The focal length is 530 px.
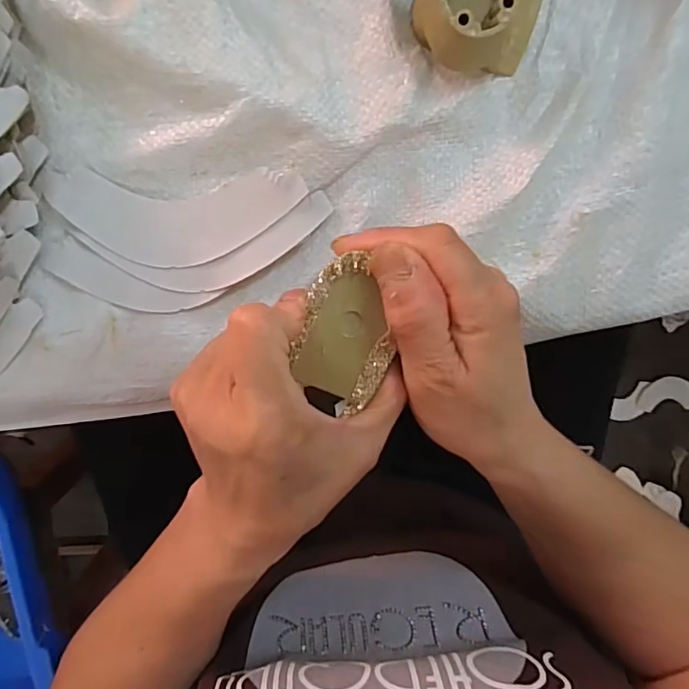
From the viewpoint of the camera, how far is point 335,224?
10.60 inches

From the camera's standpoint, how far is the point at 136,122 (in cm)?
25.6

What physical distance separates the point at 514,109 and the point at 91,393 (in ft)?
0.876

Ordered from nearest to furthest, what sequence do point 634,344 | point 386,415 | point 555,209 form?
point 386,415 < point 555,209 < point 634,344

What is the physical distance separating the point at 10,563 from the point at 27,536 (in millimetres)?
172

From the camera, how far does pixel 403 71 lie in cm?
26.0

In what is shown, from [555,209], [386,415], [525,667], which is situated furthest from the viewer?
[555,209]

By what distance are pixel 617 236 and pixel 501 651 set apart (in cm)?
20.7

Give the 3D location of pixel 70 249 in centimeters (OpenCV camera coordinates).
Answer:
(-14.4, -5.0, 25.7)

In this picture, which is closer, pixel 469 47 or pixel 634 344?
pixel 469 47

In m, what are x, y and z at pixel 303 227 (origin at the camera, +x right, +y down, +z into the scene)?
(-0.023, -0.059, 0.264)

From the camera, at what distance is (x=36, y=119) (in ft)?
0.831

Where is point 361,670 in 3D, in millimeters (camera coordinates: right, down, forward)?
(6, 147, 241)

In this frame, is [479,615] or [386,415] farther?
[479,615]

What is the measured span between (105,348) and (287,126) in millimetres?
148

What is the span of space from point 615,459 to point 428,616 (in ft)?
2.996

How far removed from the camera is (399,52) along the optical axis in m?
0.259

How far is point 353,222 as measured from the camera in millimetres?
269

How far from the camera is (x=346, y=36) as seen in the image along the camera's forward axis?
263mm

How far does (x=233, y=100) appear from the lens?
247 millimetres

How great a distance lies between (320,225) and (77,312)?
5.27 inches

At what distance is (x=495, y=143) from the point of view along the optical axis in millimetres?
279

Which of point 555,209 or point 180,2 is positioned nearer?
point 180,2
